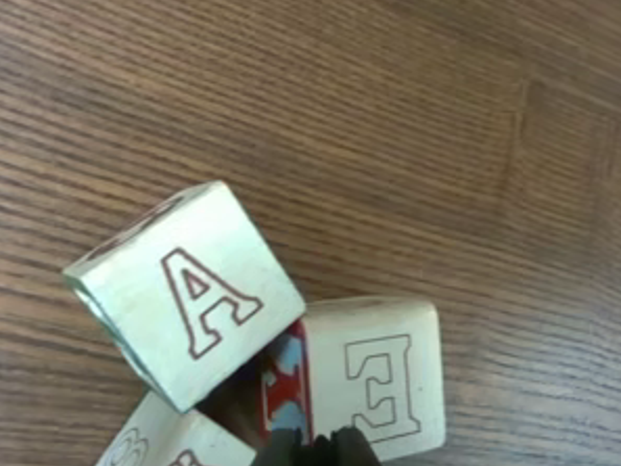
<question>How far does the camera sit from pixel (356, 155)? [cm]</question>
<answer>16.8</answer>
<question>How far does the camera sit from pixel (176, 337)? [cm]</question>
<answer>11.7</answer>
<question>How far does the camera sit from pixel (187, 458)? [cm]</question>
<answer>11.6</answer>
<question>How far does the camera sit from pixel (429, 216)? [cm]</question>
<answer>17.6</answer>
<question>How far does the camera sit from pixel (327, 61)? [cm]</question>
<answer>16.5</answer>
